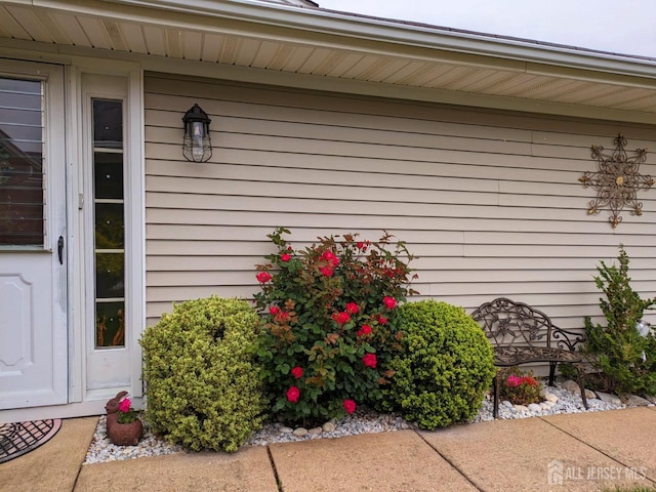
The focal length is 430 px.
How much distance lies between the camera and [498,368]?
323cm

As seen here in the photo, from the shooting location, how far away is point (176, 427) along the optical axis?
7.77 feet

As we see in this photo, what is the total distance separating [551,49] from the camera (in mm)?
2896

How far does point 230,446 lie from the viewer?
2.36m

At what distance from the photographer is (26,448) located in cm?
237

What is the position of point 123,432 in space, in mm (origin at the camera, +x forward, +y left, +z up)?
(2449, 1160, -1056)

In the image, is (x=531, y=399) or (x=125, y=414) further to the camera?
(x=531, y=399)

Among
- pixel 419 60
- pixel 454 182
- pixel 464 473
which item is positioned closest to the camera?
pixel 464 473

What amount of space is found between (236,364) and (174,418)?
430 mm

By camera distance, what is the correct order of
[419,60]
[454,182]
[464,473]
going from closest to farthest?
[464,473] → [419,60] → [454,182]

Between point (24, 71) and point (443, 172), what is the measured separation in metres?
2.93

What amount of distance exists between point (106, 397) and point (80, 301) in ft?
2.11

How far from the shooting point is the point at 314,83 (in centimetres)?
307

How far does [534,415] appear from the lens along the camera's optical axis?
3.06 metres

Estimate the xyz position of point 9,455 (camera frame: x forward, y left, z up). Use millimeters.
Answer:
(2289, 1688, -1112)

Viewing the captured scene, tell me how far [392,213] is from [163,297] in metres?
1.77

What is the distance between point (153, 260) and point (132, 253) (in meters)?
0.13

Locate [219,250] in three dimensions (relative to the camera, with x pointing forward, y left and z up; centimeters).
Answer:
(298, 75, -3)

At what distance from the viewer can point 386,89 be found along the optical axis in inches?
127

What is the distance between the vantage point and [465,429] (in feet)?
9.09

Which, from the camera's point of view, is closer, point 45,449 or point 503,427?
point 45,449

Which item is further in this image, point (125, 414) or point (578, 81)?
point (578, 81)

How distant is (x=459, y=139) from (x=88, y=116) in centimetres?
270
